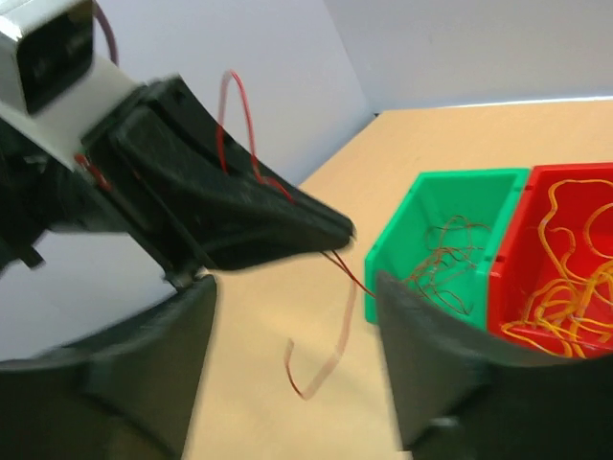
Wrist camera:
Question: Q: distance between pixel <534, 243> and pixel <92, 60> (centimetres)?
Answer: Roughly 36 centimetres in a straight line.

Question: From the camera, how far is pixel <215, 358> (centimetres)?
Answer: Its depth is about 50 centimetres.

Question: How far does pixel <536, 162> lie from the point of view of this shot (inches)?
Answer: 19 inches, roughly.

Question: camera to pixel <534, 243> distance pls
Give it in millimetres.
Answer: Maybe 339 millimetres.

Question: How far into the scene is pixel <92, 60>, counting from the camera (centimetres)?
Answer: Around 17 centimetres.

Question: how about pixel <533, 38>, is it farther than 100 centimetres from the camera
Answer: nope

